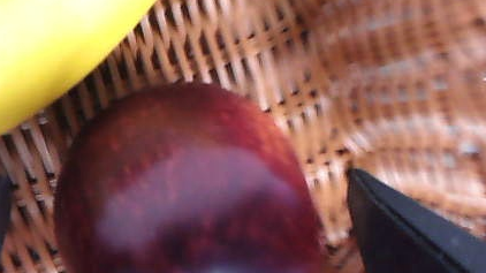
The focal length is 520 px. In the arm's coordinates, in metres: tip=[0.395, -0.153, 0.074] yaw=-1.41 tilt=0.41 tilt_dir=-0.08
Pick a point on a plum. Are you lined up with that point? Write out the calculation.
Plum: pixel (190, 211)
Spot straight below the gripper: (185, 187)
Gap right in the picture: about -0.001 m
Gap up in the picture: about -0.001 m
Picture right, in the arm's axes = (cos(yaw), sin(yaw)) = (cos(-1.41), sin(-1.41)) = (0.160, -0.987)
Picture up, in the arm's axes = (-sin(yaw), cos(yaw)) = (0.987, 0.160)
Move = gap right * picture right + gap up * picture up = -0.001 * (0.160, -0.987) + (-0.001) * (0.987, 0.160) = (-0.001, 0.001) m
New position = tip + move = (0.395, -0.153) + (-0.001, 0.001) = (0.394, -0.152) m
Length of the move = sqrt((-0.001)^2 + 0.001^2) = 0.001 m
Lined up (within 0.02 m)? 0.001 < 0.02, so yes
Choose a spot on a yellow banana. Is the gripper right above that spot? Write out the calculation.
Yellow banana: pixel (24, 4)
Spot straight below the gripper: (185, 187)
Gap right in the picture: about -0.036 m
Gap up in the picture: about 0.042 m
Picture right, in the arm's axes = (cos(yaw), sin(yaw)) = (cos(-1.41), sin(-1.41)) = (0.160, -0.987)
Picture up, in the arm's axes = (-sin(yaw), cos(yaw)) = (0.987, 0.160)
Move = gap right * picture right + gap up * picture up = -0.036 * (0.160, -0.987) + 0.042 * (0.987, 0.160) = (0.036, 0.042) m
New position = tip + move = (0.395, -0.153) + (0.036, 0.042) = (0.431, -0.111) m
Length of the move = sqrt(0.036^2 + 0.042^2) = 0.055 m
Lined up (within 0.02 m)? 0.055 >= 0.02, so no
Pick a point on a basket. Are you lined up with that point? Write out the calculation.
Basket: pixel (379, 16)
Spot straight below the gripper: (185, 187)
Gap right in the picture: about 0.054 m
Gap up in the picture: about 0.042 m
Picture right, in the arm's axes = (cos(yaw), sin(yaw)) = (cos(-1.41), sin(-1.41)) = (0.160, -0.987)
Picture up, in the arm's axes = (-sin(yaw), cos(yaw)) = (0.987, 0.160)
Move = gap right * picture right + gap up * picture up = 0.054 * (0.160, -0.987) + 0.042 * (0.987, 0.160) = (0.050, -0.047) m
New position = tip + move = (0.395, -0.153) + (0.050, -0.047) = (0.445, -0.200) m
Length of the move = sqrt(0.050^2 + (-0.047)^2) = 0.069 m
Lined up (within 0.02 m)? 0.069 >= 0.02, so no
